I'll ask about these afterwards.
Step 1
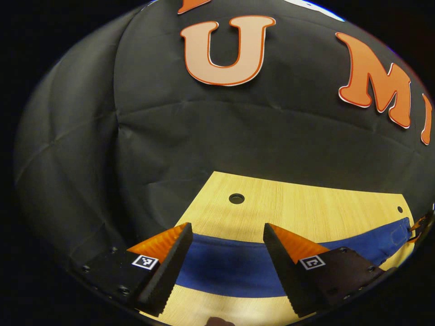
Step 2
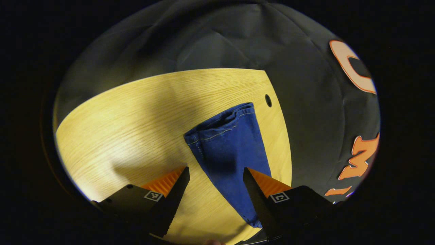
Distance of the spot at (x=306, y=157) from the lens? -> about 45.6 centimeters
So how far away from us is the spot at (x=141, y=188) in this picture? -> about 6.9 centimeters
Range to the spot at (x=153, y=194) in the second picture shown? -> about 6.6 centimeters
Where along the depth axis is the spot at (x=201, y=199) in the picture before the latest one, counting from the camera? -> about 50.0 centimeters
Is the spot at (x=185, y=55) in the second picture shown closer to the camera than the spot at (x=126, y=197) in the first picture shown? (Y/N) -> Y
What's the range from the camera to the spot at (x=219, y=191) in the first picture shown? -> about 52.8 centimeters
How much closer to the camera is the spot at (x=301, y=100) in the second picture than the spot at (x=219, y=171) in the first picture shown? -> 21.5 centimeters
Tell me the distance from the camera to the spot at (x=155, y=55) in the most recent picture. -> about 40.1 centimeters
